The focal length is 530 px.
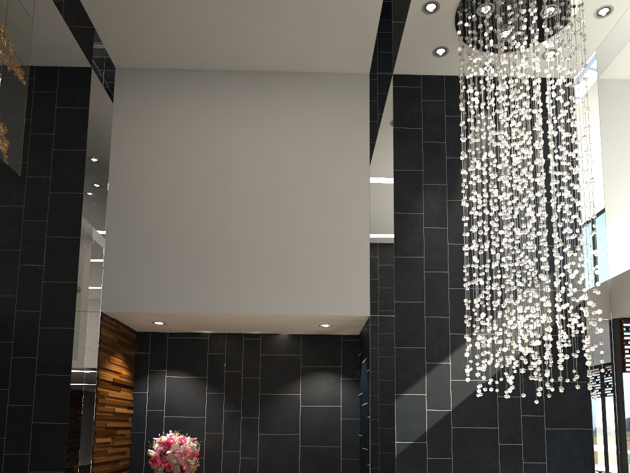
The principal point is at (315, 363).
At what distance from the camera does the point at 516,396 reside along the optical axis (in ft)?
20.6

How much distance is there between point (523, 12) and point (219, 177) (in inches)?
146

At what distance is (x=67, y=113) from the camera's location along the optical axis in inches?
260

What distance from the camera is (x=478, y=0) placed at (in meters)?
5.58

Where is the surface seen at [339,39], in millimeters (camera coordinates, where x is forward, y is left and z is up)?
(6160, -282, 3769)

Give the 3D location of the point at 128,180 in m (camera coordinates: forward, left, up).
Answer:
(6.52, 2.29, 2.26)

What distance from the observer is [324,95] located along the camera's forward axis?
264 inches

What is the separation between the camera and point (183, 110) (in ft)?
21.8

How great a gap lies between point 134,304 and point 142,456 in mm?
2270

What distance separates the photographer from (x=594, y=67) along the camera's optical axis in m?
6.59

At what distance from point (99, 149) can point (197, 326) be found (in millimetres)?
2456

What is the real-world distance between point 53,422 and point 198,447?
6.41 feet

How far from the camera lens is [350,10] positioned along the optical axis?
573 centimetres

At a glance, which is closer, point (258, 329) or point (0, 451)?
point (0, 451)

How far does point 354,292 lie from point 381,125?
2.18 m

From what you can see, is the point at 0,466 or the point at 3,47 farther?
the point at 0,466

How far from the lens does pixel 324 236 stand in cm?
648

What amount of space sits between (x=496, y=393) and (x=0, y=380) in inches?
229

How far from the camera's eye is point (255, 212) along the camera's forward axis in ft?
21.3

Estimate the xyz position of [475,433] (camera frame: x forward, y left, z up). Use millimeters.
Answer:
(6220, -1886, -818)

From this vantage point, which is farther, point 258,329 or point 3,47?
point 258,329
